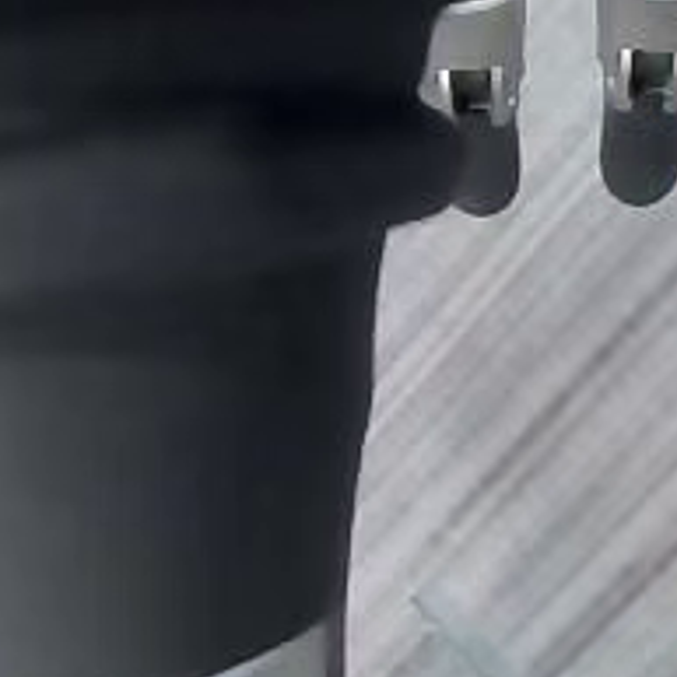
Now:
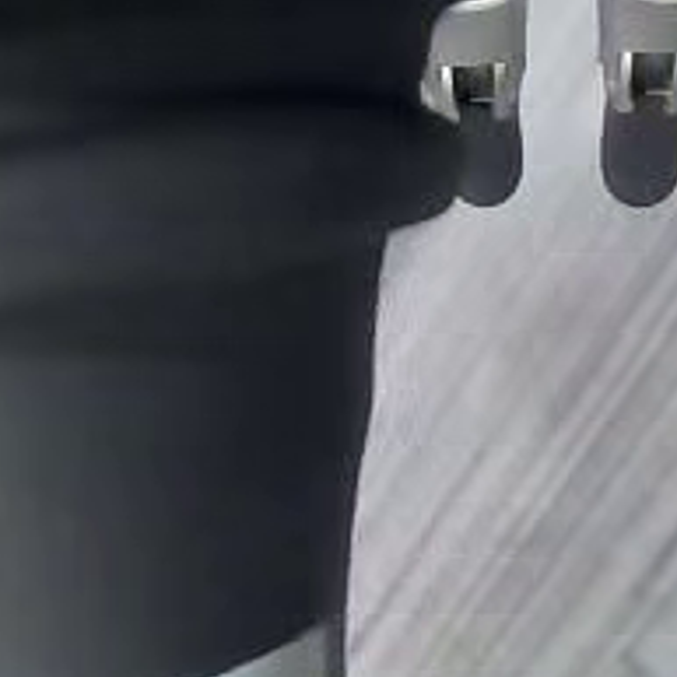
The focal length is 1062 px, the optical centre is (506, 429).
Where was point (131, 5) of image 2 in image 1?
on the gripper
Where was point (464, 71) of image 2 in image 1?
on the gripper
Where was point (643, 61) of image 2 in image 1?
on the gripper
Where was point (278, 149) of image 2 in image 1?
on the gripper
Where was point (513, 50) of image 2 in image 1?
on the gripper
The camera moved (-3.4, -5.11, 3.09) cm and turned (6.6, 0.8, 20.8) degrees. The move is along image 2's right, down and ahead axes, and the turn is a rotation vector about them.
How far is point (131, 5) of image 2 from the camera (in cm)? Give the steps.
Match in image 1: it moves with the camera, so can't triangulate
Estimated depth ≈ 4.7 cm
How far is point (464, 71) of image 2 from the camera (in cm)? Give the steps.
Match in image 1: it moves with the camera, so can't triangulate
Estimated depth ≈ 15.4 cm
